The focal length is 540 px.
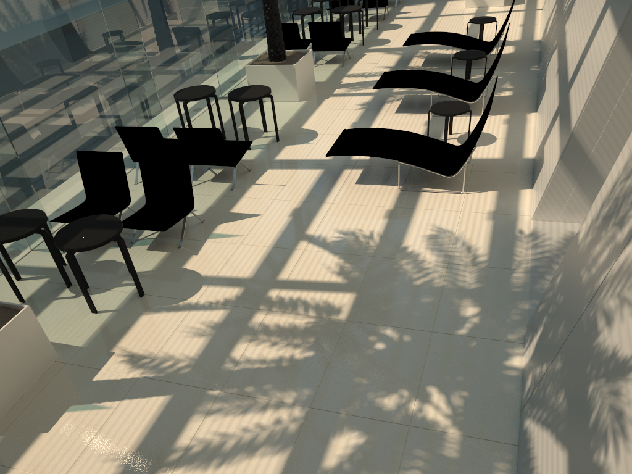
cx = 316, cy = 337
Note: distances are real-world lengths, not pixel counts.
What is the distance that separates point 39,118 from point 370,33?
968 centimetres

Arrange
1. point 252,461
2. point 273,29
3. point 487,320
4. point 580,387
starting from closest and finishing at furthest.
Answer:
point 580,387
point 252,461
point 487,320
point 273,29

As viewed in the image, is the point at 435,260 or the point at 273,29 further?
the point at 273,29

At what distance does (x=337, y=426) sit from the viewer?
4.25 meters

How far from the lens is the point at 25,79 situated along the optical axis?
6429mm

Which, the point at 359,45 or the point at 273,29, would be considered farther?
the point at 359,45

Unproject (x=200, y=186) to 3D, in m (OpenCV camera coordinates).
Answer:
(-1.68, -2.19, 7.80)

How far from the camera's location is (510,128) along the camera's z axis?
8283mm

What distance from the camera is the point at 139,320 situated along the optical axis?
553 centimetres

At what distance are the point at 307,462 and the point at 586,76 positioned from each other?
4.93 meters

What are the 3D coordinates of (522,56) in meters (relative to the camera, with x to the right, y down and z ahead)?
(4.19, -5.69, 10.91)

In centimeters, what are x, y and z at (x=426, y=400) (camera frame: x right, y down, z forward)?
(90, 51, 436)

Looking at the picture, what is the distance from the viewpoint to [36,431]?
4.51m

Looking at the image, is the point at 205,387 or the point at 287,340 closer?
the point at 205,387

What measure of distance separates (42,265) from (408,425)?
4.95 m

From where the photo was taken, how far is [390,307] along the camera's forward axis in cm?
530

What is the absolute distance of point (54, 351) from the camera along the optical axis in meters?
5.14

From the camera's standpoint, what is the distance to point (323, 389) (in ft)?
15.0

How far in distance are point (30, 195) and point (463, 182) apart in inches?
204

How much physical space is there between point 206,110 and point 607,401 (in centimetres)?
960

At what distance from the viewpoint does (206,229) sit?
22.4 feet

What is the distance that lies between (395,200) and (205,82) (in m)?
5.42

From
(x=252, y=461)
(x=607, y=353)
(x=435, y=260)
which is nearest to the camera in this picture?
(x=607, y=353)
